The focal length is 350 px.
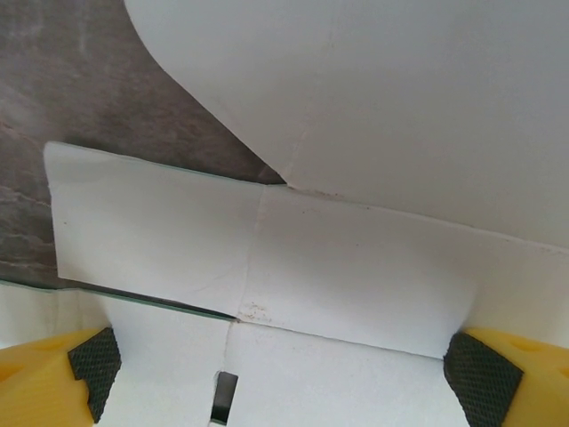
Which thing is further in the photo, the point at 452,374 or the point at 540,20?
the point at 452,374

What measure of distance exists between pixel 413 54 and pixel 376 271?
4.8cm

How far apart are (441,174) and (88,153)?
0.246 feet

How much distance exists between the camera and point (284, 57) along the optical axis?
6.5cm

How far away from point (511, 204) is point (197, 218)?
0.229 ft

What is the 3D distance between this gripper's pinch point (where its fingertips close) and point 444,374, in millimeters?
47

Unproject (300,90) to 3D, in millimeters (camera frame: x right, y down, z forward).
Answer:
(4, -24, 67)

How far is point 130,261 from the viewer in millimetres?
85

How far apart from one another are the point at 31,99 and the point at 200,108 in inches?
1.33

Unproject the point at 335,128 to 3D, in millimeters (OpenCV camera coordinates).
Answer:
(11, -17, 70)

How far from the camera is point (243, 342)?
0.094 meters

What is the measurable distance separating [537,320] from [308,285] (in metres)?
0.060

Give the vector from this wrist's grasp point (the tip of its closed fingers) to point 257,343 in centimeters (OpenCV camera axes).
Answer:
(-0.7, 0.0, 0.1)

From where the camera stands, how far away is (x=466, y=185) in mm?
75

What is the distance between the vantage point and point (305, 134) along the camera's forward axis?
0.071 meters

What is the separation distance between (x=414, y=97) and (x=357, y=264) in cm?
3.9

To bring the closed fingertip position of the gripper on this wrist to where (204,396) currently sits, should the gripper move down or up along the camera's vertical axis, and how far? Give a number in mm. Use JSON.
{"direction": "down", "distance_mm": 19}

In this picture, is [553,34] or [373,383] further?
[373,383]

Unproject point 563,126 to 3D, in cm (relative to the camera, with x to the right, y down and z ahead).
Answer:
(5.6, -1.7, 6.9)

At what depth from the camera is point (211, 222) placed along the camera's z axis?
80 millimetres

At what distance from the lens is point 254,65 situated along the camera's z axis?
0.215 feet

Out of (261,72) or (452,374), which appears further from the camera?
(452,374)

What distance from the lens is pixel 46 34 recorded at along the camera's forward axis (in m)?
0.064

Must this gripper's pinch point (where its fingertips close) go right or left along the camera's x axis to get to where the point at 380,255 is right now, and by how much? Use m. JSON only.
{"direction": "right", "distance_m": 0.022}

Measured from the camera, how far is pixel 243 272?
0.085 meters
